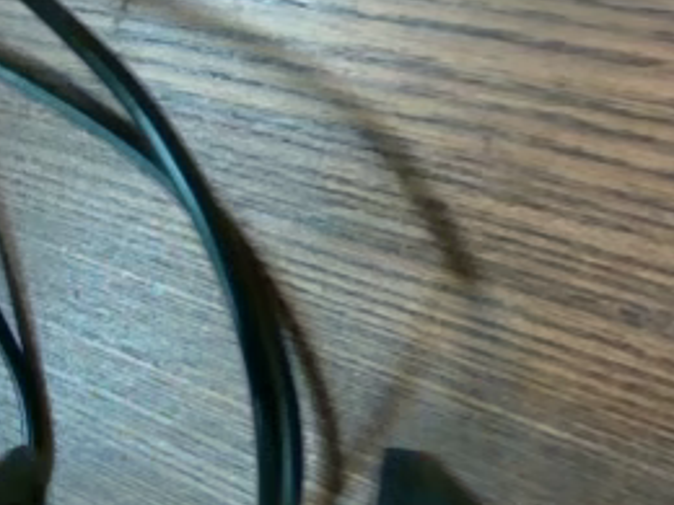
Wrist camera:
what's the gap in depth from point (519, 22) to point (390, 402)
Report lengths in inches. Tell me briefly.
0.9 in more distance.
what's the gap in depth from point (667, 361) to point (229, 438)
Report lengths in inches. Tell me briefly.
1.2 in more distance.
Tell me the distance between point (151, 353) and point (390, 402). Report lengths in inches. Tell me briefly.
Close to 1.6 in.
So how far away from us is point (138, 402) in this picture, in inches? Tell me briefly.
Its depth is about 5.6 in.
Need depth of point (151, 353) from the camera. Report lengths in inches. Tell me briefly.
Point (151, 353) sits about 5.4 in away.
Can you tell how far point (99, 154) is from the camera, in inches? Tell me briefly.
It's about 5.1 in away.
